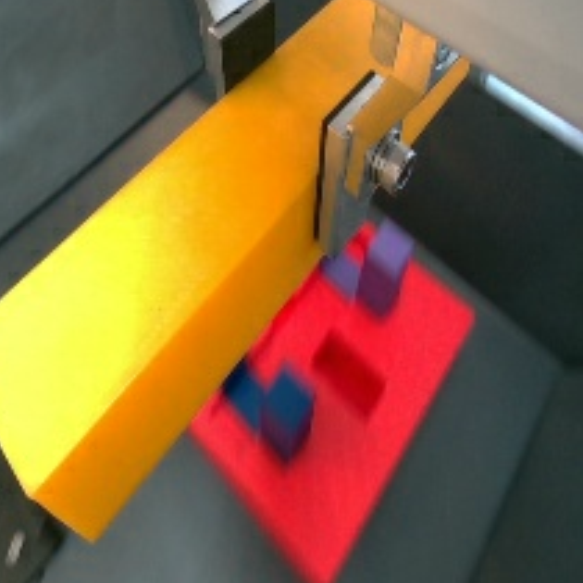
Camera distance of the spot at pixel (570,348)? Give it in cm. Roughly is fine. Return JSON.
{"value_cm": 44}

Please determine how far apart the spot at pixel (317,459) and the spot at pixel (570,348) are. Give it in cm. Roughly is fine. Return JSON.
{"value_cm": 27}

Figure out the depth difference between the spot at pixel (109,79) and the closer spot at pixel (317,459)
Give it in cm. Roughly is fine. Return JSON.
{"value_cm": 19}

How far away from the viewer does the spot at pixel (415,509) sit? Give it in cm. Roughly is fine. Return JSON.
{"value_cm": 40}

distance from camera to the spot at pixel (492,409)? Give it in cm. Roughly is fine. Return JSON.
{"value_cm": 44}

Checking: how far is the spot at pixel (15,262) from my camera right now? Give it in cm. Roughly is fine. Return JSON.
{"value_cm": 48}

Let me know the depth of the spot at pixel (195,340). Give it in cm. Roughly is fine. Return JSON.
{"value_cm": 12}

